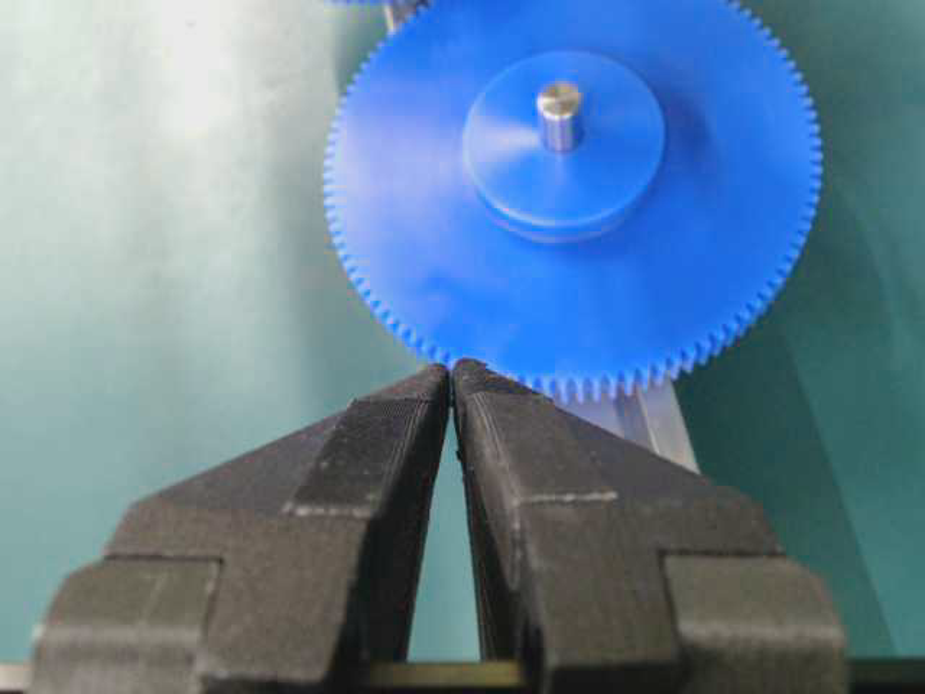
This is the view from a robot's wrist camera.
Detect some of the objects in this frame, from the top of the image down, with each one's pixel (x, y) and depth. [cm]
silver metal peg: [558, 104], 25.6 cm
blue plastic gear: [627, 260], 27.1 cm
gray metal bar: [652, 418], 28.5 cm

